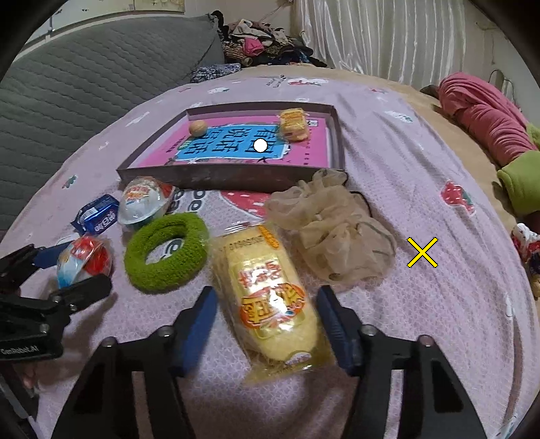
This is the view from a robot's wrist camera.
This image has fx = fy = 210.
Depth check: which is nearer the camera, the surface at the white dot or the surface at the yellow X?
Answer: surface at the yellow X
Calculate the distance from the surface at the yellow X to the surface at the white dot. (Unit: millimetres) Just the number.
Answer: 240
